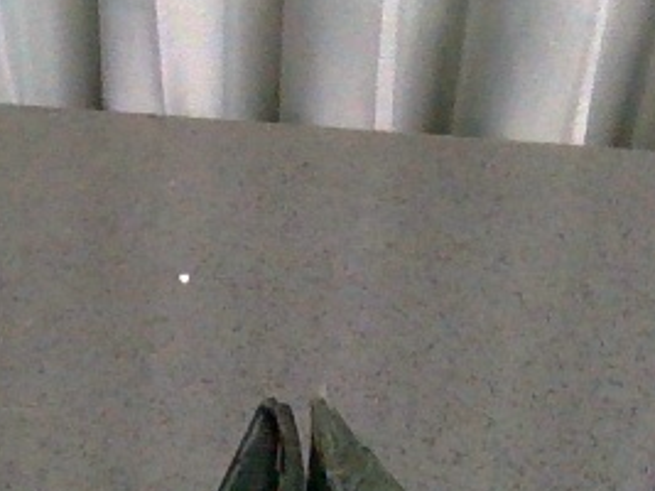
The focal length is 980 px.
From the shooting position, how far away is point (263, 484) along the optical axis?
0.084 m

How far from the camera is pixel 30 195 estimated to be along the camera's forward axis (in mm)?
614

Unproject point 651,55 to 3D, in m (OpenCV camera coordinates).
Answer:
(0.227, -0.135, 0.721)

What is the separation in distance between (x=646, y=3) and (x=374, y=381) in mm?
374

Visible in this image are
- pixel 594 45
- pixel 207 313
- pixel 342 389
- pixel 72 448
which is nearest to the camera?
pixel 72 448

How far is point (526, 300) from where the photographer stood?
551 mm

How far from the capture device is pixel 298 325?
514mm

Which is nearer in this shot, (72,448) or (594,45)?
(72,448)

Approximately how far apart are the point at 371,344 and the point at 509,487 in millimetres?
107

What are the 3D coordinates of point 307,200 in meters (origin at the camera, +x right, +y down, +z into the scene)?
(-0.014, -0.029, 0.633)

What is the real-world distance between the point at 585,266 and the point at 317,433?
0.513 metres

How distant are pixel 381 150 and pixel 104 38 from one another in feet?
0.698

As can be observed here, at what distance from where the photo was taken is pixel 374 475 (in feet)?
0.286

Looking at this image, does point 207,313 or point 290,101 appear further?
point 290,101

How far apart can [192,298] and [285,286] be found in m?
0.053

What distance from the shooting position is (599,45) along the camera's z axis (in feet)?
2.302

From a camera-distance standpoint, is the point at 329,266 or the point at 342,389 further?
the point at 329,266

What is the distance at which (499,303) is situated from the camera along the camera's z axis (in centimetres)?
54.7

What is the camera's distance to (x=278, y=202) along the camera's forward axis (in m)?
0.630

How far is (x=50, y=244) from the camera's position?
56.6 centimetres

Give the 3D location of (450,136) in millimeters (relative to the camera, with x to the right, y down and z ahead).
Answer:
(89, -81, 740)

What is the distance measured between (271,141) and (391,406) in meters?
0.293

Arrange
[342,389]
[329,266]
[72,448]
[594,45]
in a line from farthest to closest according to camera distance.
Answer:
[594,45] → [329,266] → [342,389] → [72,448]
